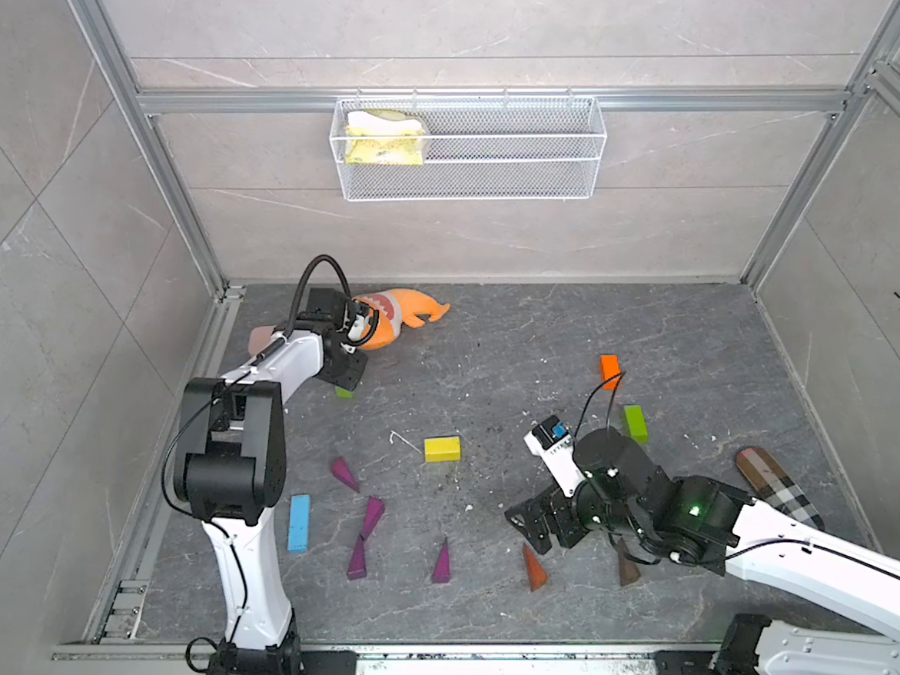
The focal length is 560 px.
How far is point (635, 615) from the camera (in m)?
0.808
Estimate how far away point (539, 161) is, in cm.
89.8
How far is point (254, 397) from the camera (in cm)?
55.3
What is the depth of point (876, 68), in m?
0.878
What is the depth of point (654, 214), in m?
1.129
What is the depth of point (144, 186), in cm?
101.5
